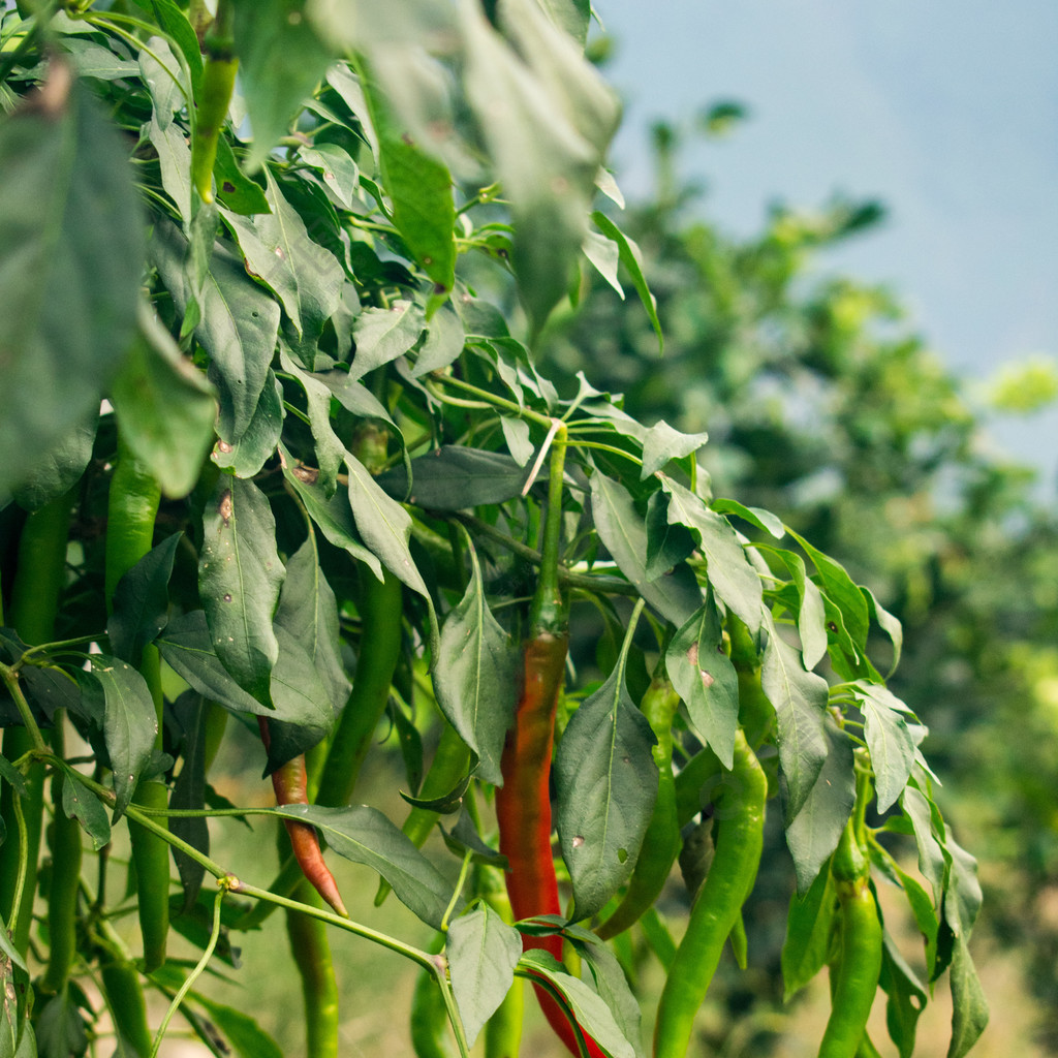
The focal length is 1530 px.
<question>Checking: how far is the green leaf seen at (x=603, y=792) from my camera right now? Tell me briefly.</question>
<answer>Maybe 49.3 centimeters.</answer>
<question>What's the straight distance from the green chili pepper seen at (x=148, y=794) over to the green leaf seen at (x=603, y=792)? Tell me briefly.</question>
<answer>Around 14.6 centimeters, point to point.</answer>
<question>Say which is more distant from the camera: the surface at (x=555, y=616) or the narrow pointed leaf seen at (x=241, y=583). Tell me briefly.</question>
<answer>That's the surface at (x=555, y=616).</answer>
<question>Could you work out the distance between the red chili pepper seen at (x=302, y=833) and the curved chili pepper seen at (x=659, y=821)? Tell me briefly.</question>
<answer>Around 12.1 centimeters, point to point.</answer>
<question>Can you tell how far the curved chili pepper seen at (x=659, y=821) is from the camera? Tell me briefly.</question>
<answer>Around 52.5 centimeters.</answer>
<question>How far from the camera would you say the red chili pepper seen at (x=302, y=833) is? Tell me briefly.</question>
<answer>Somewhere near 50.9 centimeters.</answer>
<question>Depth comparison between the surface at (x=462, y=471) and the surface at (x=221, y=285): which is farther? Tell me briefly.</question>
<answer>The surface at (x=462, y=471).</answer>
